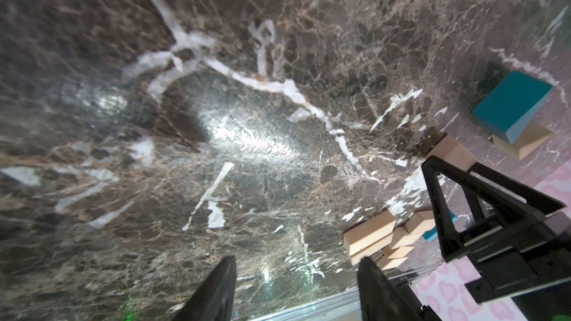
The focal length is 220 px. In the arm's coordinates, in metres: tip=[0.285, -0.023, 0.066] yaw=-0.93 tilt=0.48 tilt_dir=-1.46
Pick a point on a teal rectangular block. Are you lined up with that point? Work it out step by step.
Teal rectangular block: pixel (507, 109)
Where the gripper would land: (260, 178)
Offset right in the picture ≈ 0.200 m
Offset up in the picture ≈ 0.008 m
Picture right, in the arm's axes = (cos(yaw), sin(yaw)) = (cos(-0.93), sin(-0.93)) = (0.598, -0.802)
Picture up, in the arm's axes = (-sin(yaw), cos(yaw)) = (0.802, 0.598)
Move = offset right × picture right + offset up × picture up = 0.200 × (0.598, -0.802) + 0.008 × (0.802, 0.598) = (0.126, -0.156) m
Goal = tip + move = (0.285, -0.023) + (0.126, -0.156) = (0.411, -0.179) m
Length of the move = √(0.126² + (-0.156)²) = 0.201 m
Lined up (within 0.02 m)? 0.201 ≥ 0.02, so no
